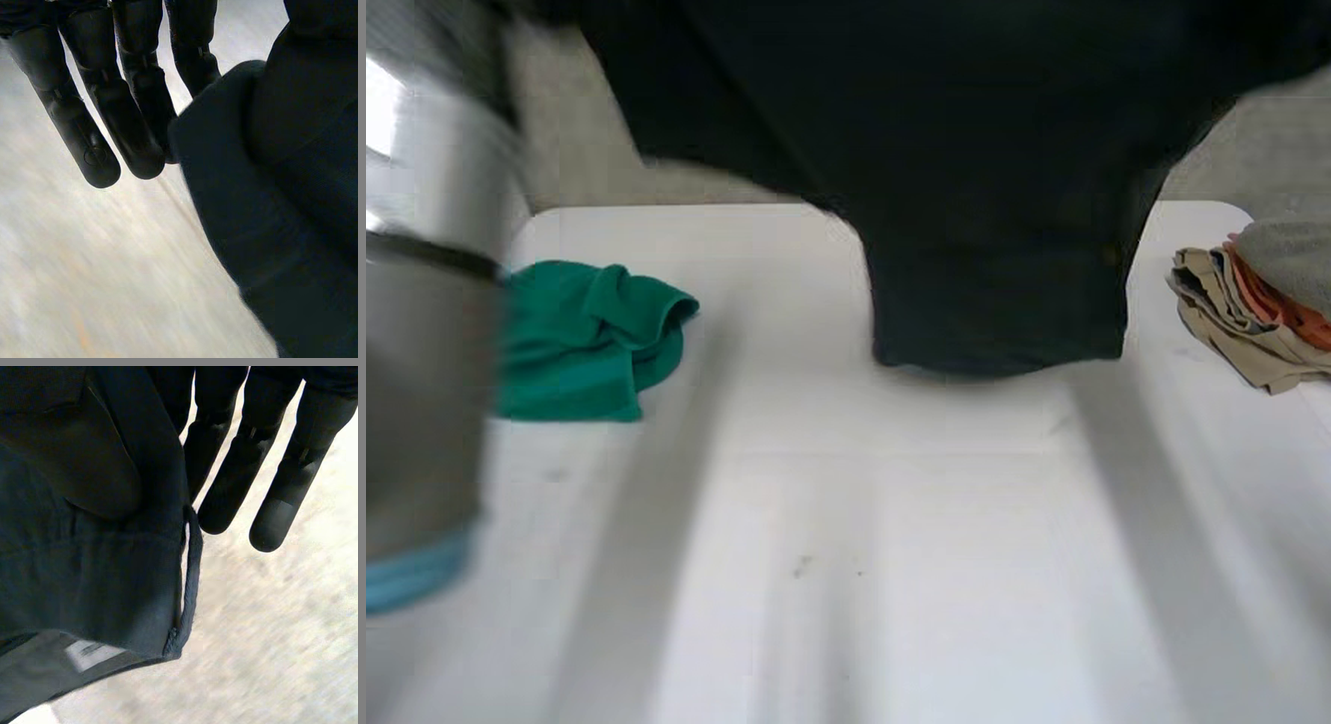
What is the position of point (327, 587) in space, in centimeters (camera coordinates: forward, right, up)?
(63.4, 32.1, -9.1)

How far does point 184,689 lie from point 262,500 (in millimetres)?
452

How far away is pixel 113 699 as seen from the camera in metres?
0.633

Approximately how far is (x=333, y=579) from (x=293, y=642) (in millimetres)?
162

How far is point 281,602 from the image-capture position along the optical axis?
63.7cm

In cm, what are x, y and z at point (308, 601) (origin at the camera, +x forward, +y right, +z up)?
(63.3, 28.0, -12.1)

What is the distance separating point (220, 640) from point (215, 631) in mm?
21

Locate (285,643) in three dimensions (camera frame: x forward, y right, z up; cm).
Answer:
(62.3, 22.5, -20.9)

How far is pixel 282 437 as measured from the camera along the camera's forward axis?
697 millimetres

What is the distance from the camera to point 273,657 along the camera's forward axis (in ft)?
2.036

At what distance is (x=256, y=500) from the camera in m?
0.678

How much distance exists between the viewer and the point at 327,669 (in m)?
0.608

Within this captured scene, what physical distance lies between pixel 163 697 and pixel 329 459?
0.651 metres

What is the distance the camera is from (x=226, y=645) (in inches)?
24.88

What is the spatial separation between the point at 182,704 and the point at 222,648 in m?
0.143

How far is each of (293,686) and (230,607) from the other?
0.203m

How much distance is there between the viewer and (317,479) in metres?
0.673

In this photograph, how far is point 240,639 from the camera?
0.632 metres
